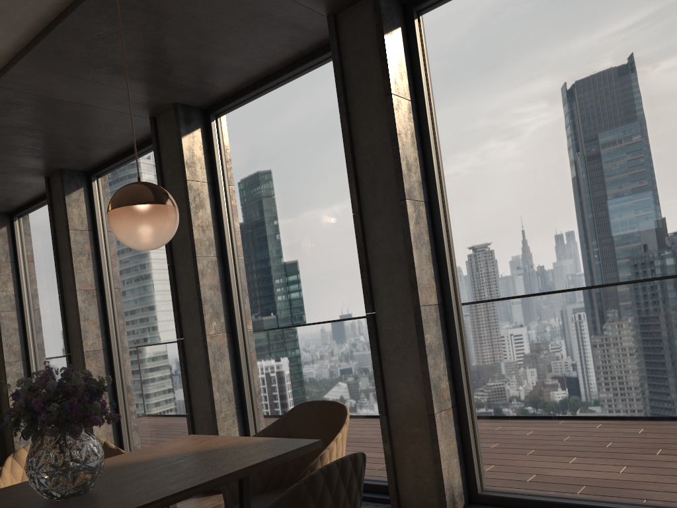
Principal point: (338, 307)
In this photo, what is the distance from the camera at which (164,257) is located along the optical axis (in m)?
5.22

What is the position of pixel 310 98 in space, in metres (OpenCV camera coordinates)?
(-0.19, -1.44, 4.03)

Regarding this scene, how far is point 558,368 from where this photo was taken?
3.07 metres

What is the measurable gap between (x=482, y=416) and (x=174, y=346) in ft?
9.71

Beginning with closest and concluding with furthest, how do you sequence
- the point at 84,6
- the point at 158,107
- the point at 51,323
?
the point at 84,6
the point at 158,107
the point at 51,323

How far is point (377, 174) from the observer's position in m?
3.39

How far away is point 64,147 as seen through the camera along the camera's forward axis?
16.8 feet

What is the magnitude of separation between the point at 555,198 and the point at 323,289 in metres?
1.66

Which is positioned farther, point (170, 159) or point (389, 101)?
point (170, 159)

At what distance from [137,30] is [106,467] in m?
2.57

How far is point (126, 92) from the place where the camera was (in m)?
4.20

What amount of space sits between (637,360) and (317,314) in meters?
2.06

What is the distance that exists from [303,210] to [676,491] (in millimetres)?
2775

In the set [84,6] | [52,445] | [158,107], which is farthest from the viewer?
[158,107]

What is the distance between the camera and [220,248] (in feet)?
15.3

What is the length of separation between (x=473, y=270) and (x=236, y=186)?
2123 millimetres

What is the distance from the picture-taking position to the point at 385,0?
3321mm

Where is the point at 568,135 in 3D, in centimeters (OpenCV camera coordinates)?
(117, -87, 296)

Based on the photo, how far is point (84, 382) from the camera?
1.72 m

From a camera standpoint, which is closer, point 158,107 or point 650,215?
point 650,215

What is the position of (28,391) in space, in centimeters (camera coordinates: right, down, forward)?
(-88, 24, 166)

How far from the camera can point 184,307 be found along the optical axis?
15.2 feet

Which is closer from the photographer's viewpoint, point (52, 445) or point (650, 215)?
point (52, 445)
